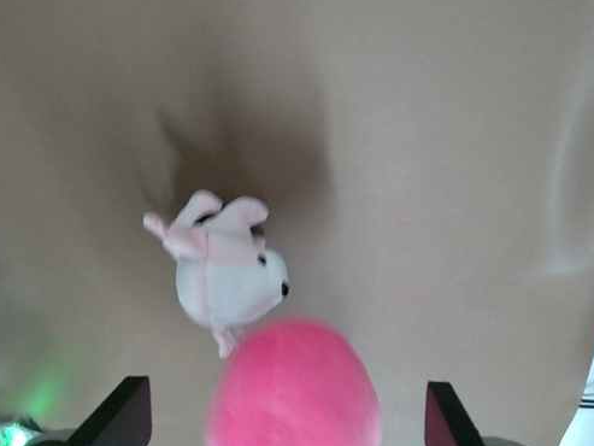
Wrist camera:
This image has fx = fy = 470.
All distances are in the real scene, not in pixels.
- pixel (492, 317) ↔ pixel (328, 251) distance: 10.3 in
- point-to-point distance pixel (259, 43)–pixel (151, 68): 4.4 in
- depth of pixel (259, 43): 17.8 in
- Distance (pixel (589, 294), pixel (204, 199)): 20.6 in
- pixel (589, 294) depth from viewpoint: 24.0 in
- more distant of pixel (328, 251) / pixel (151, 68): pixel (328, 251)
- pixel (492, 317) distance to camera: 25.5 in
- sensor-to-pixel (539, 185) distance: 20.5 in
